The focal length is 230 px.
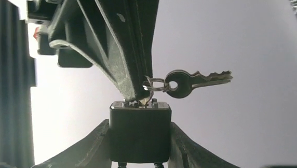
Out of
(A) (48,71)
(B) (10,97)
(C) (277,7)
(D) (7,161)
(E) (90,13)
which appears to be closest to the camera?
(E) (90,13)

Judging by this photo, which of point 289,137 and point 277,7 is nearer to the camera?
point 289,137

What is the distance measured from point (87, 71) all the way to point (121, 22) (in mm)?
776

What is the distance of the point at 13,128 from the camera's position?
2.196m

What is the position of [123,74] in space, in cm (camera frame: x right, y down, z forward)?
(-1.4, -0.5, 12.3)

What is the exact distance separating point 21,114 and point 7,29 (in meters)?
0.976

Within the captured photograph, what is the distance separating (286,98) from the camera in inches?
27.20

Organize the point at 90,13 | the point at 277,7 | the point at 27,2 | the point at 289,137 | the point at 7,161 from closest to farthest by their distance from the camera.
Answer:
the point at 90,13, the point at 27,2, the point at 289,137, the point at 277,7, the point at 7,161

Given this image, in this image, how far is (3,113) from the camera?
6.933ft

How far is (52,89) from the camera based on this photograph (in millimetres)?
878

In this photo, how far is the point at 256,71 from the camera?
73.3cm

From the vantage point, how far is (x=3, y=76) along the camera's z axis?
88.85 inches

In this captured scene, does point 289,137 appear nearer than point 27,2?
No

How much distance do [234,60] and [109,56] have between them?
698 mm

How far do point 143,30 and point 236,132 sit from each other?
653 millimetres

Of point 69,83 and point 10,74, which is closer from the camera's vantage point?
point 69,83

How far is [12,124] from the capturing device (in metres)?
2.197

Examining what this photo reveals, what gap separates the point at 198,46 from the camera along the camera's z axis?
799 mm

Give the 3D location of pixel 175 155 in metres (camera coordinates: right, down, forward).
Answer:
(0.012, 0.032, 0.098)

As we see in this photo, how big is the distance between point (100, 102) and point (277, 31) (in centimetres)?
64.9

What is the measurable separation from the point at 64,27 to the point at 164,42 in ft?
2.216

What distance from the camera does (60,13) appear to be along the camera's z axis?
16.0 centimetres

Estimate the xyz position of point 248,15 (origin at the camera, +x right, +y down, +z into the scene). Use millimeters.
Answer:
(342, -234, 792)
